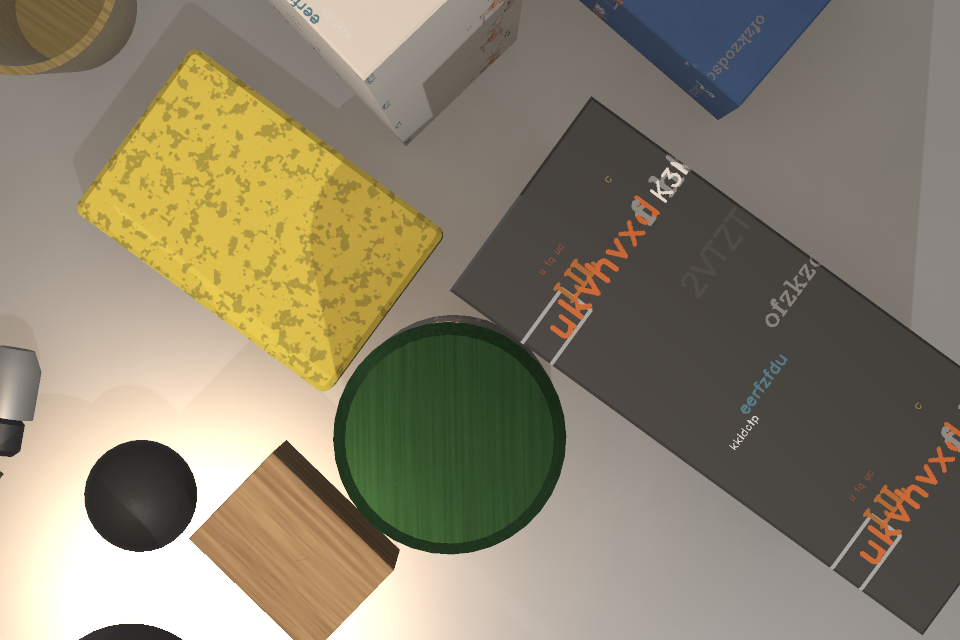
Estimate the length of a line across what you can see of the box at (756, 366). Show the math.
Real size ≈ 6.3 cm
Endpoints: (686, 462), (827, 269)
Size in pixels = sqrt((827 - 686)^2 + (462 - 269)^2) = 239 px
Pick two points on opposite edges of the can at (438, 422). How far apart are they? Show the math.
Real size ≈ 7.3 cm
Endpoints: (382, 344), (518, 531)
Size in pixels = sqrt((518 - 382)^2 + (531 - 344)^2) = 231 px
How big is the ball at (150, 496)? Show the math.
Real size ≈ 3.9 cm
Endpoints: (84, 496), (196, 496)
Size in pixels = 196 - 84 = 112 px
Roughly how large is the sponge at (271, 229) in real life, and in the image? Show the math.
Real size ≈ 11.1 cm
Endpoints: (133, 127), (386, 314)
Size in pixels = sqrt((386 - 133)^2 + (314 - 127)^2) = 315 px
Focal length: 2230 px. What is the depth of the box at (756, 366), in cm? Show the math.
Depth = focal length * real size / size in pixels = 2230 * 6.3 / 239 = 58.8 cm
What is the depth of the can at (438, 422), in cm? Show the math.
Depth = focal length * real size / size in pixels = 2230 * 7.3 / 231 = 70.5 cm
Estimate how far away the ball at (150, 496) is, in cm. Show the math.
Depth = focal length * real size / size in pixels = 2230 * 3.9 / 112 = 77.7 cm
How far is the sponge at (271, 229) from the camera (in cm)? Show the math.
Depth = focal length * real size / size in pixels = 2230 * 11.1 / 315 = 78.6 cm
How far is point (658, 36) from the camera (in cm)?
74.2
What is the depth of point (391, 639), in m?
0.817
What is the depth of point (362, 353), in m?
0.815
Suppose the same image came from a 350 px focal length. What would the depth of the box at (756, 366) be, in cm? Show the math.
Depth = focal length * real size / size in pixels = 350 * 6.3 / 239 = 9.2 cm
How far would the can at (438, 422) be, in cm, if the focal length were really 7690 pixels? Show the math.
Depth = focal length * real size / size in pixels = 7690 * 7.3 / 231 = 243.0 cm
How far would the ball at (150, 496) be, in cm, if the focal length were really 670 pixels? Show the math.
Depth = focal length * real size / size in pixels = 670 * 3.9 / 112 = 23.3 cm
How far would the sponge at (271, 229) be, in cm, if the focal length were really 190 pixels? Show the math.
Depth = focal length * real size / size in pixels = 190 * 11.1 / 315 = 6.7 cm
